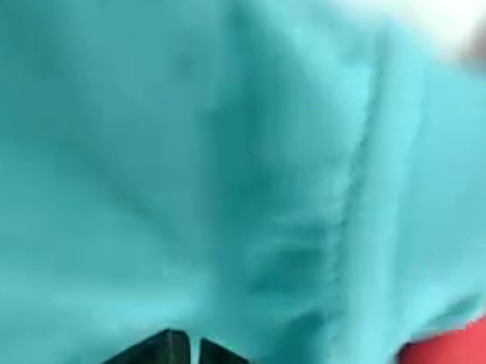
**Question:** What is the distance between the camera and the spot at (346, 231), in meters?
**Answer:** About 0.126 meters.

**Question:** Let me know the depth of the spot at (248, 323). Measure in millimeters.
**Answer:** Around 132 millimeters.

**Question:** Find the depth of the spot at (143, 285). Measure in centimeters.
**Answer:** 13.2 centimeters or so.

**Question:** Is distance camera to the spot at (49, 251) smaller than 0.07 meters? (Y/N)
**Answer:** N

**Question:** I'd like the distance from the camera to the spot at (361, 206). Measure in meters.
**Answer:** About 0.125 meters.

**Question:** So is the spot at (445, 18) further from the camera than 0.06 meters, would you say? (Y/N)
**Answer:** Y

